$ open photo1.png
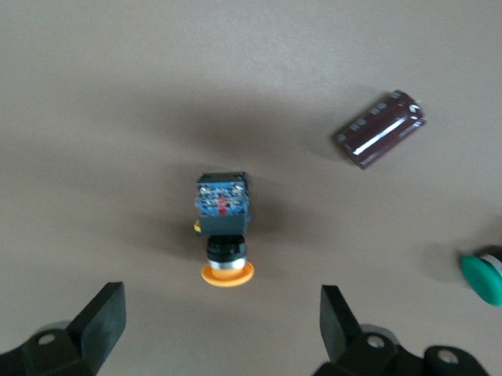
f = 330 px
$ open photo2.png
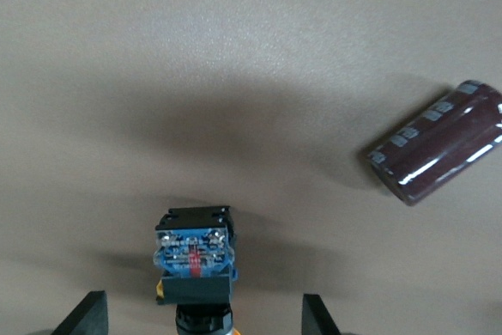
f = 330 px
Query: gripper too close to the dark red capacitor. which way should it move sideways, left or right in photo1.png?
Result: left
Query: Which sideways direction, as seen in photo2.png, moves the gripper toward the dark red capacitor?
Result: right
